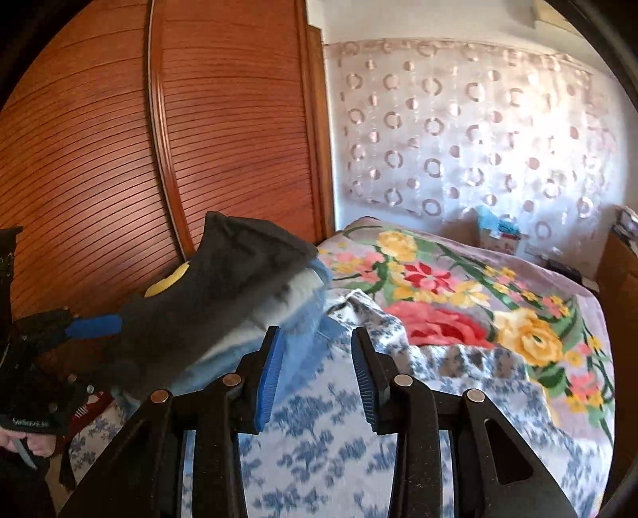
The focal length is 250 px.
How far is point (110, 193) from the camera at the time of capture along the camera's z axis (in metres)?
0.514

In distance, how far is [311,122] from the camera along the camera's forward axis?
1023 mm

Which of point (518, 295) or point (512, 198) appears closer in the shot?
point (518, 295)

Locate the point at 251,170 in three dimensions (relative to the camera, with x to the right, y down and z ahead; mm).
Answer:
(-250, -399, 878)

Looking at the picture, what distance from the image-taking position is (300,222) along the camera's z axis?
1.206m

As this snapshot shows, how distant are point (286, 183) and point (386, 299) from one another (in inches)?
25.75

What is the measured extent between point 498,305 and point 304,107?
114.4 cm

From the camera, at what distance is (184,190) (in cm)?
68.6

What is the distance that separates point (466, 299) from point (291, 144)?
93.9cm

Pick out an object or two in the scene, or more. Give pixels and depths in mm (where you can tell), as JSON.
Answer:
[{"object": "wooden slatted wardrobe", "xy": [119, 159], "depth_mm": 503}, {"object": "flowered blanket", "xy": [458, 302], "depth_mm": 750}, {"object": "blue-and-white floral sheet", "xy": [319, 459]}]

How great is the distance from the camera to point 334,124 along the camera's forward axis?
6.190 feet

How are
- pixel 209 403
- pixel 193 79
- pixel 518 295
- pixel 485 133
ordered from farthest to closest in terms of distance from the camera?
pixel 485 133, pixel 518 295, pixel 193 79, pixel 209 403

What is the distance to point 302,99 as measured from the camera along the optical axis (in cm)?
93.4

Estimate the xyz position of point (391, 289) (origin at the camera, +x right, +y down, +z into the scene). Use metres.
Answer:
(0.254, 0.052, 0.831)

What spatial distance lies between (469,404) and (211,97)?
936 mm

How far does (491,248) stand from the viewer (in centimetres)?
132.1

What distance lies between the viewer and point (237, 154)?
800mm
